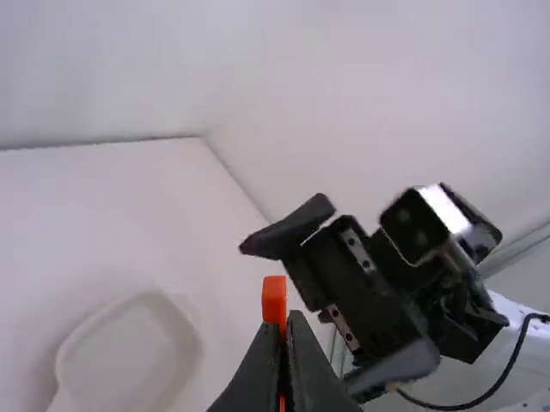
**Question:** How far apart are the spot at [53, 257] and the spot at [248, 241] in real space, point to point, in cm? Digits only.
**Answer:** 35.5

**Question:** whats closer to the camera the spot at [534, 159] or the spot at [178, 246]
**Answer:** spot at [178, 246]

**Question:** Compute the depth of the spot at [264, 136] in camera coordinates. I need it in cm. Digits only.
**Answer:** 99.0

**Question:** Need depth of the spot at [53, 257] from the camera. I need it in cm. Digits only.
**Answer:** 42.8

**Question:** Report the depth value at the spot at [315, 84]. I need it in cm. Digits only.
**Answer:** 92.2

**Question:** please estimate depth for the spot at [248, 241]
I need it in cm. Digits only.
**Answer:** 20.6

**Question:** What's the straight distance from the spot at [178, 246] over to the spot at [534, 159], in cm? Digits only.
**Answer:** 89.9

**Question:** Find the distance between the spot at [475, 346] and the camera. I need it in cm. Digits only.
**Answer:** 31.8

